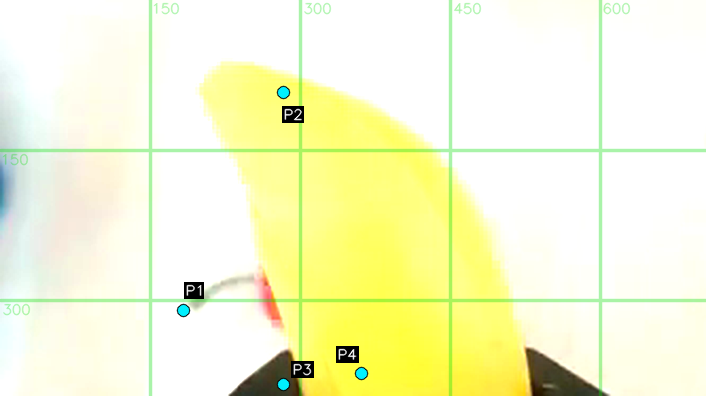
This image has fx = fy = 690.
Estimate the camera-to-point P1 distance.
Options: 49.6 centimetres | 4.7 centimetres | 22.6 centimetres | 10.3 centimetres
22.6 centimetres

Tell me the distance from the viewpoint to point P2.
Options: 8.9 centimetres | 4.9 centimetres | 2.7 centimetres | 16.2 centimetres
8.9 centimetres

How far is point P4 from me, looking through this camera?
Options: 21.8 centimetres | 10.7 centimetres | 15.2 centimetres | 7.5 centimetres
7.5 centimetres

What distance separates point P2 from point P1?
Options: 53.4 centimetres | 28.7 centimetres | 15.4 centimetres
15.4 centimetres

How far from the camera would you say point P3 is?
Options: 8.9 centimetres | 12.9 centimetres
8.9 centimetres

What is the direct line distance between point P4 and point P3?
1.8 centimetres

